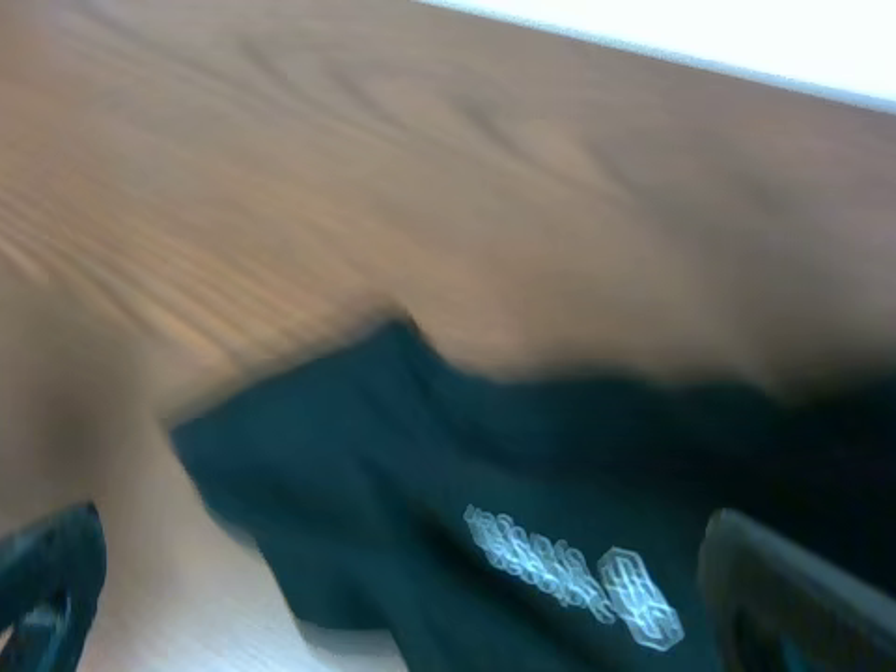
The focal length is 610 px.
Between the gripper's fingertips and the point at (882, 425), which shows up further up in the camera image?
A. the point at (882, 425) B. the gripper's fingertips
A.
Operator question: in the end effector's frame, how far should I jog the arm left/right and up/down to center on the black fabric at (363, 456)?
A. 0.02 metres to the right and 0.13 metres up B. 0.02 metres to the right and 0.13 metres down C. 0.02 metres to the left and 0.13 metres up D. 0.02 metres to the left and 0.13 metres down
D.
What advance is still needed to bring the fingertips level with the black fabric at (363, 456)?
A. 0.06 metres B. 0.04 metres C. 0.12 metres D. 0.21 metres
D.
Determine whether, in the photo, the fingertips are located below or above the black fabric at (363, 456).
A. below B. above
A.
